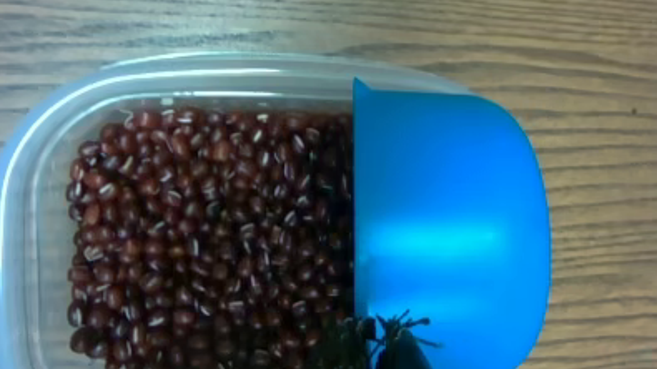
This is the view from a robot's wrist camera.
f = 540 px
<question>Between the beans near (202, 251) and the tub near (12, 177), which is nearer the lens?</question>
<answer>tub</answer>
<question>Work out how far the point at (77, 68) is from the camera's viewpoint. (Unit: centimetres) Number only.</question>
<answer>21.7</answer>
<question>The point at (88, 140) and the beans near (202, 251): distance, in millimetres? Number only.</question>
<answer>51</answer>
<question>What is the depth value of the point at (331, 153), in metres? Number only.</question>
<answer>0.197</answer>
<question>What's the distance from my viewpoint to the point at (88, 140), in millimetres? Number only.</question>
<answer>178</answer>
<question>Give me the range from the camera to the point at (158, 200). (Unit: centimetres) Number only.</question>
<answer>18.7</answer>
